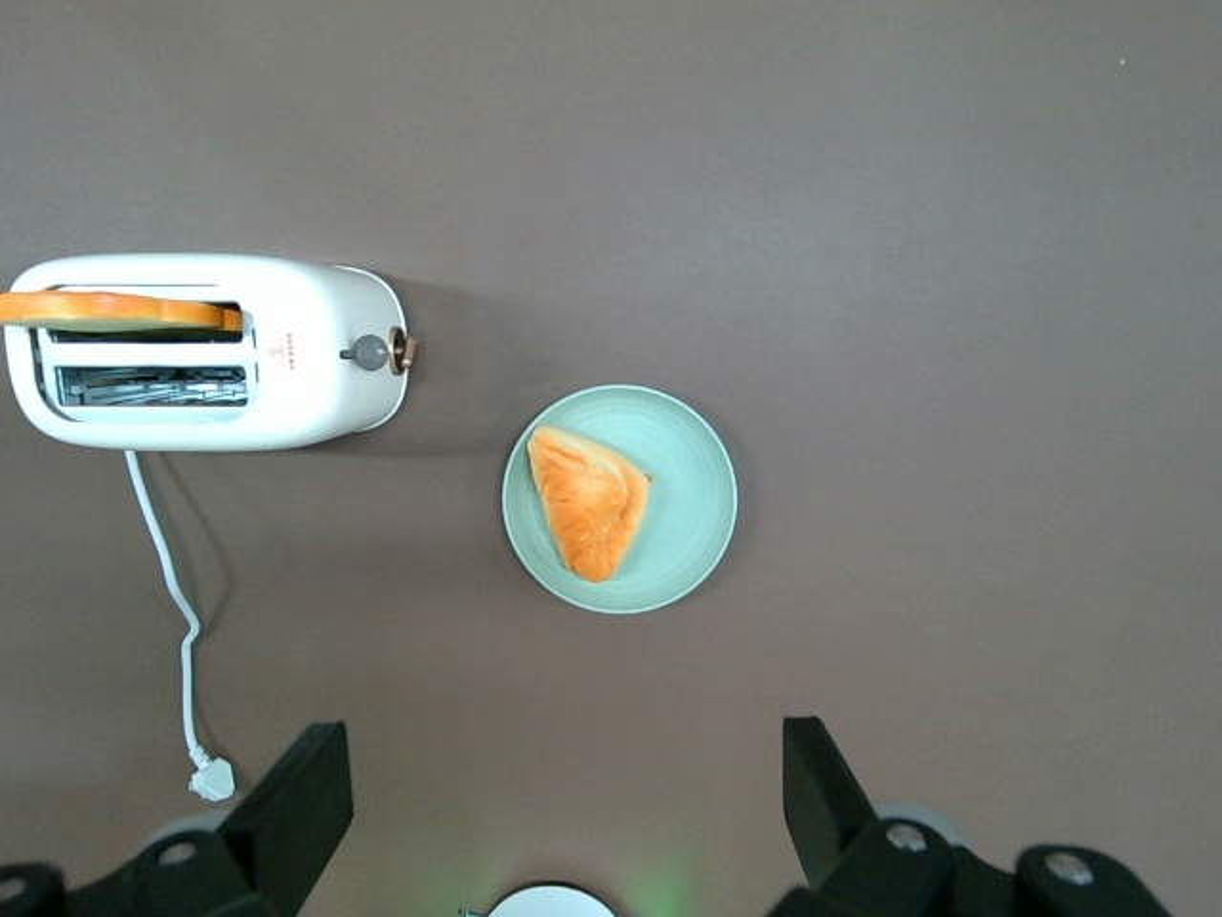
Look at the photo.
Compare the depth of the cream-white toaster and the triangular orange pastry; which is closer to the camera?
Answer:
The cream-white toaster.
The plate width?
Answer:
About 0.20 m.
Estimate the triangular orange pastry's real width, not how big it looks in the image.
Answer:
About 0.10 m.
